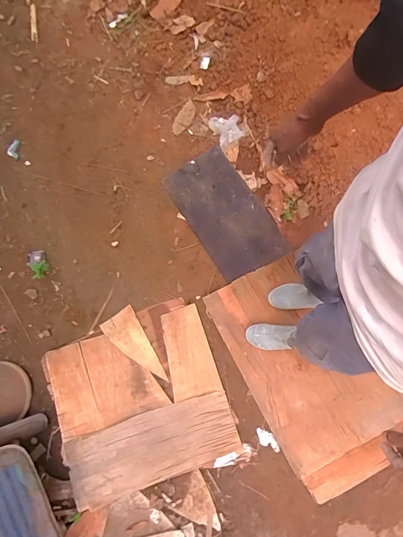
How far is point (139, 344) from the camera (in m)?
1.33
